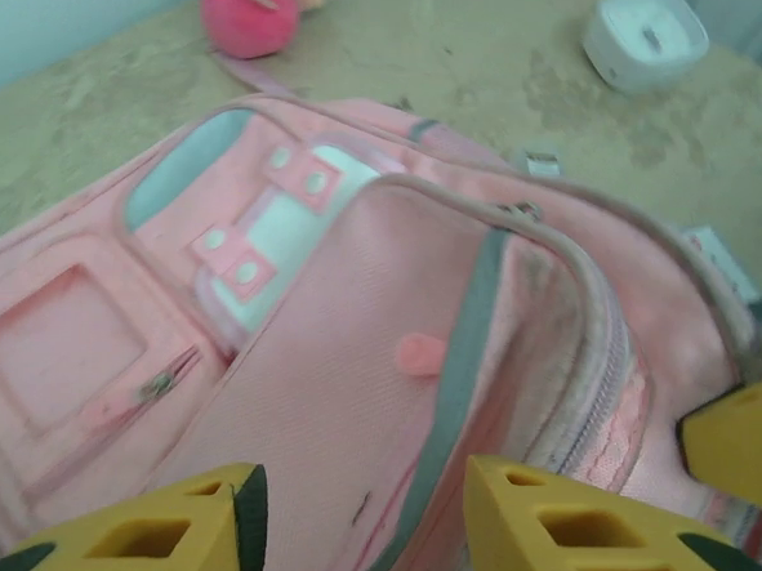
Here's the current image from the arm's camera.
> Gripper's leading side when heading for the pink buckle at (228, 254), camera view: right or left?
left
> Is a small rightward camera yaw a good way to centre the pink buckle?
no
